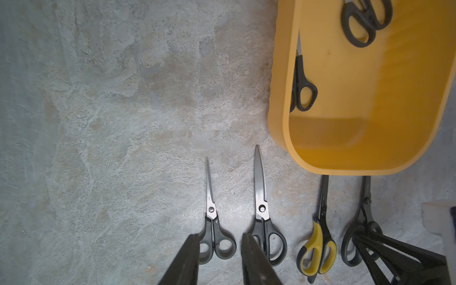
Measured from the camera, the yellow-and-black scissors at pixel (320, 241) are 23.1 cm away.
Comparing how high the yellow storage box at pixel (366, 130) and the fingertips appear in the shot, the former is higher.
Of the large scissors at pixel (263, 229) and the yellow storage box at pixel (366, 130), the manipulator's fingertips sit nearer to the large scissors.
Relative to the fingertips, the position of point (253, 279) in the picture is lower.
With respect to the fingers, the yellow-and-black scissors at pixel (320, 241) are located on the right.
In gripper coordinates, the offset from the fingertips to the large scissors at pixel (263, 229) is 5.7 cm right, 10.7 cm down and 8.8 cm forward.
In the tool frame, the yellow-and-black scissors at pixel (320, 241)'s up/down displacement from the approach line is 13.0 cm down.
